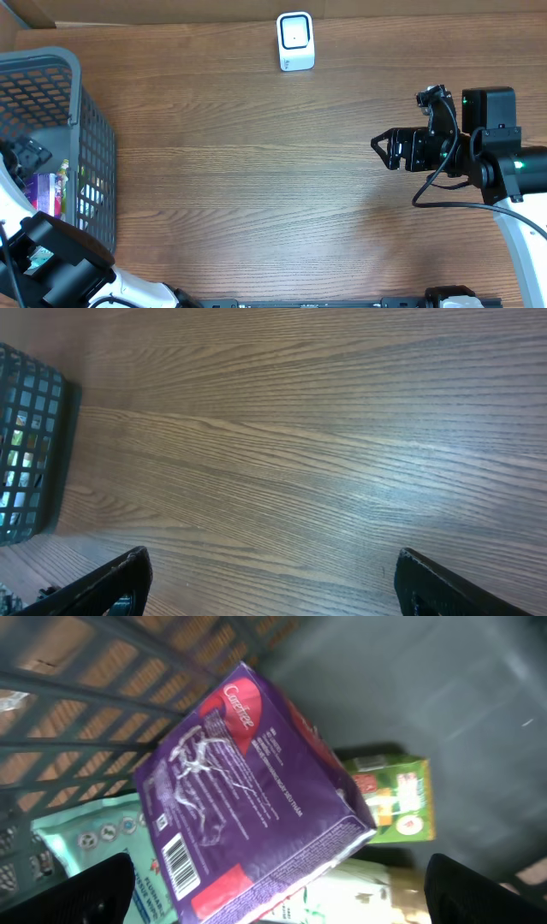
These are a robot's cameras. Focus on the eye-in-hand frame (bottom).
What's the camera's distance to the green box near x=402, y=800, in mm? The green box near x=402, y=800 sits about 173 mm away.
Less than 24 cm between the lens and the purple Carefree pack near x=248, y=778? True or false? True
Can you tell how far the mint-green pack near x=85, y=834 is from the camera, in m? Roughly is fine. Around 0.20 m.
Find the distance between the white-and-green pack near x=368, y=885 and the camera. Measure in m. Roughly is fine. Close to 0.19 m.
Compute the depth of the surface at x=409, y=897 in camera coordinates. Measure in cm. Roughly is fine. It's about 7 cm away.
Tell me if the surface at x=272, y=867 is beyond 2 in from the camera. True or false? True
